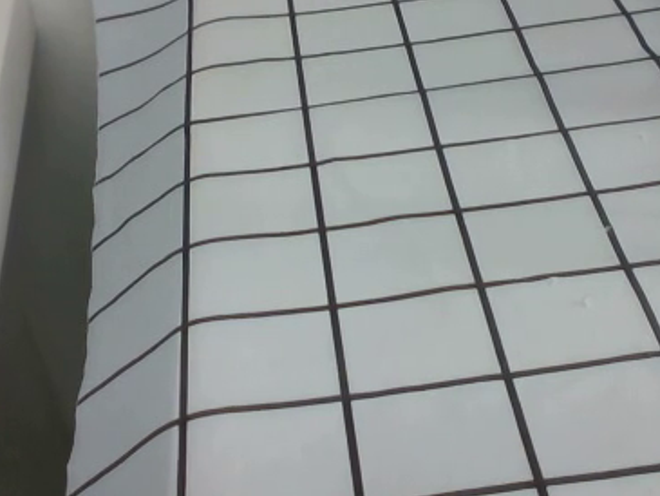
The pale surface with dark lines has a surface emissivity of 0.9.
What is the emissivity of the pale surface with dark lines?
Its emissivity is 0.9.
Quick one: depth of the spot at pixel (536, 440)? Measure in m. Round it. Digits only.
0.31
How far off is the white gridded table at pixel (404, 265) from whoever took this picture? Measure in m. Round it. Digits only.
0.38
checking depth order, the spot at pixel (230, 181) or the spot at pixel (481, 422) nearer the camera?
spot at pixel (481, 422)
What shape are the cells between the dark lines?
The cells are four-sided, like squares or rectangles.
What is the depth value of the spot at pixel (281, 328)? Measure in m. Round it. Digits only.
0.36
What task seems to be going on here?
No clear task visible
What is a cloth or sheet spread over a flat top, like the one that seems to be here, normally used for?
Covering and protecting a surface
